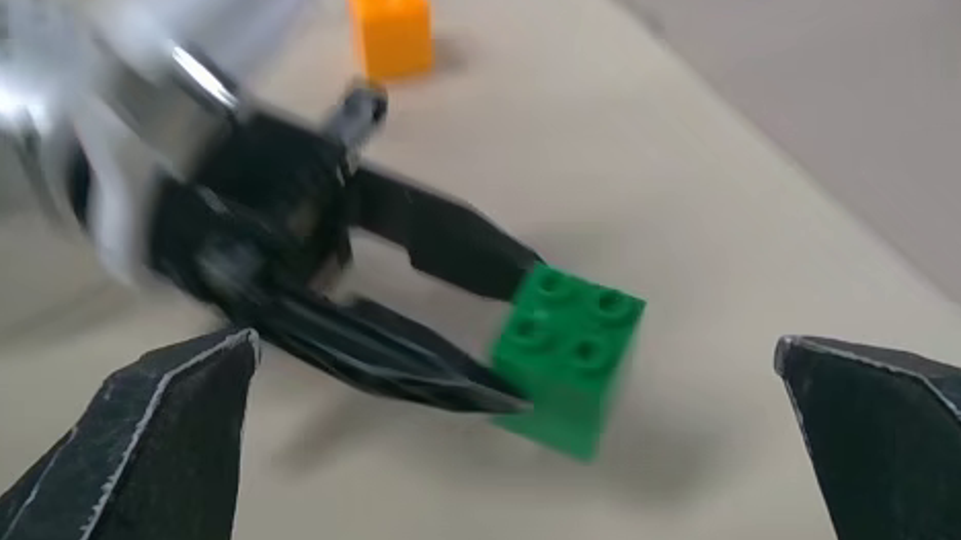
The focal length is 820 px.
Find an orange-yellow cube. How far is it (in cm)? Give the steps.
Pixel: (389, 1)
Edges: (354, 27), (429, 15)
Apparent size = √((429 − 354)² + (27 − 15)²) = 76 px
True size ≈ 3.2 cm
Distance from the camera = focal length × true size ÷ apparent size = 820 × 3.2 ÷ 76 = 34.5 cm
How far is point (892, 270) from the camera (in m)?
0.291
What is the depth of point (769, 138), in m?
0.338
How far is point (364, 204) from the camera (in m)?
0.250
